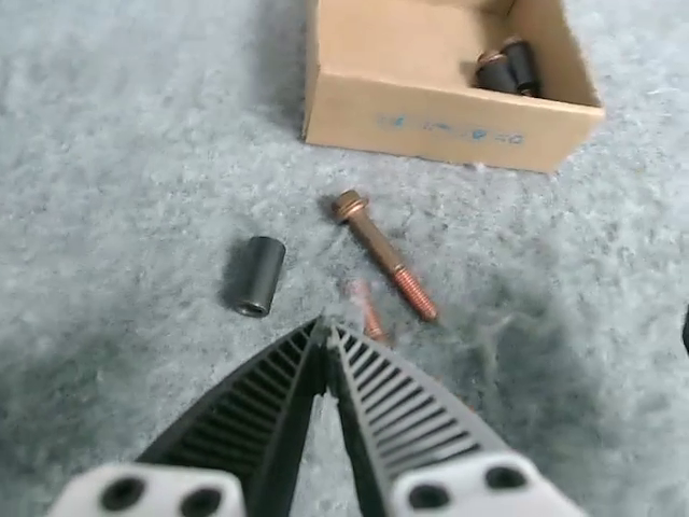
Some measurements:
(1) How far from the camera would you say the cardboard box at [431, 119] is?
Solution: From where the picture was taken, the cardboard box at [431, 119] is about 9.7in away.
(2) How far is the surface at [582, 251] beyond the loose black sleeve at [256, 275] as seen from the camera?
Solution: Seen from the camera, the surface at [582, 251] lies further off than the loose black sleeve at [256, 275] by about 2.5in.
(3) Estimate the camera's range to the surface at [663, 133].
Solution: The photo places the surface at [663, 133] at a depth of 13.2in.
